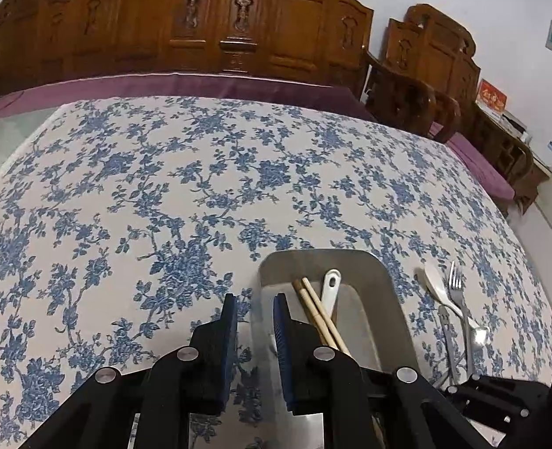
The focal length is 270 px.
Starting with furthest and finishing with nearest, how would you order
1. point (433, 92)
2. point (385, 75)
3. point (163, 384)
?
point (385, 75) > point (433, 92) > point (163, 384)

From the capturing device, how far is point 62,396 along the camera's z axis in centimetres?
13.5

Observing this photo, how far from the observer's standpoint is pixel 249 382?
193mm

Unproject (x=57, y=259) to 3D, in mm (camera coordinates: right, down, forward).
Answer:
(-232, 36, 217)

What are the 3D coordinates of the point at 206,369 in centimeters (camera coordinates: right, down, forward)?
(-2.1, 4.5, 7.4)

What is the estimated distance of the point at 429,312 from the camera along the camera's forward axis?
0.275 metres

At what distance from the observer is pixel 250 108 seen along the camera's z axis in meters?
0.530

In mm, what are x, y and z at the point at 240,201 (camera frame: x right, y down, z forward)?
(-43, -29, 333)

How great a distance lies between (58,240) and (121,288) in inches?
4.27

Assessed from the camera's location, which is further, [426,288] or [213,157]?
[213,157]

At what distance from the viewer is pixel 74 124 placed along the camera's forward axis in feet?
1.291

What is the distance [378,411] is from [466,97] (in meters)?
1.798

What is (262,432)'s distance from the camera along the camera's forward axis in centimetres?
16.5

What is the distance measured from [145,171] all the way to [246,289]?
0.221 m

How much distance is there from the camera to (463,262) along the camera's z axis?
13.77 inches

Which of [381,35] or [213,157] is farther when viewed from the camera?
[381,35]

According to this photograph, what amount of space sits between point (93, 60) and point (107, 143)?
3.169 feet

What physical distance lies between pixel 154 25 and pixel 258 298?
122.2cm

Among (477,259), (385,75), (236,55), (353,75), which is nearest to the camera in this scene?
(477,259)

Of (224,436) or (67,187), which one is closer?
(224,436)

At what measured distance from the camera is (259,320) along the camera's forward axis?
23.3 cm

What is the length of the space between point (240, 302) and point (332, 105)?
941mm

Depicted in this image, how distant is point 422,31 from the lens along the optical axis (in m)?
0.984
